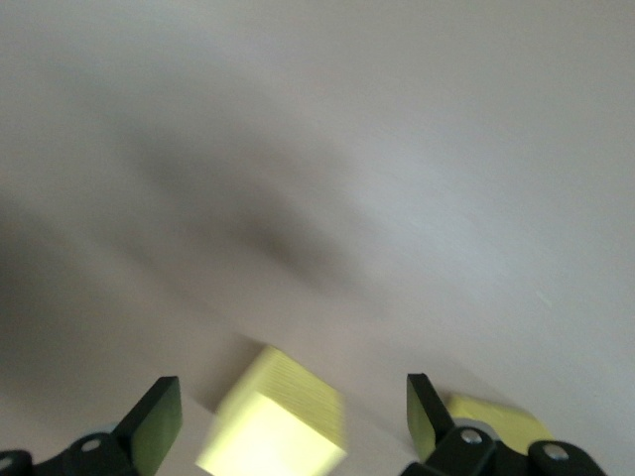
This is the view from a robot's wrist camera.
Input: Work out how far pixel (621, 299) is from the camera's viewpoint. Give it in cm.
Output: It's 26.5cm away.
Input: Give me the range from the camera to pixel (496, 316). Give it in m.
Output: About 0.269m.
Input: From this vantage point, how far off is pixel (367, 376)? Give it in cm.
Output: About 27.9cm.
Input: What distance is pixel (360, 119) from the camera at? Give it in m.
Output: I'd estimate 0.248m.
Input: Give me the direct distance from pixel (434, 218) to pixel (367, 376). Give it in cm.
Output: Straight line: 12.3cm.
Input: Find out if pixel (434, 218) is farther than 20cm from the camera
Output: yes
